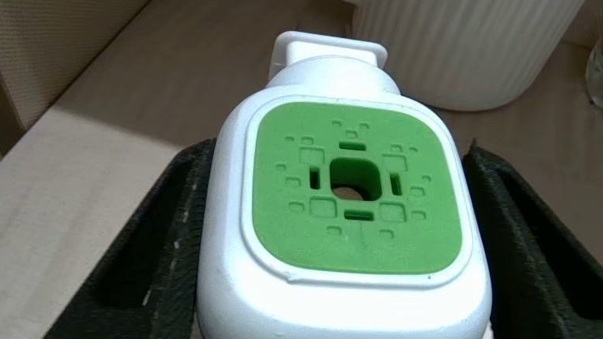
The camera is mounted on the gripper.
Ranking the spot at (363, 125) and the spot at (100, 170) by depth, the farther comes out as the spot at (100, 170).
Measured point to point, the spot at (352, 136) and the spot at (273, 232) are 1 inch apart.
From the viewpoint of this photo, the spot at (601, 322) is 3 inches away.
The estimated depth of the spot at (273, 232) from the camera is 3 inches.
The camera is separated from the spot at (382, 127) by 3 inches.
